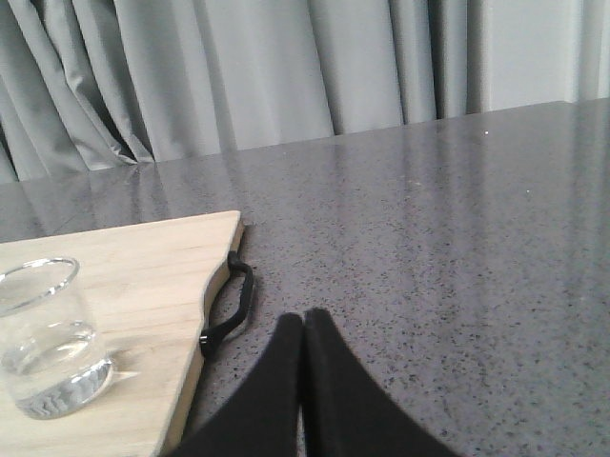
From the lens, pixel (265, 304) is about 0.319 metres away.
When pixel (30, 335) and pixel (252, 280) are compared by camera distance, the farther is pixel (252, 280).
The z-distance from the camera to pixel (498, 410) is 0.210 metres.
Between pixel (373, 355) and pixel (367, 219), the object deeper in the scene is pixel (367, 219).
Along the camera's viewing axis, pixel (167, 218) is 0.515 metres out.
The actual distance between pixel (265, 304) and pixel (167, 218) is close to 0.240 metres.
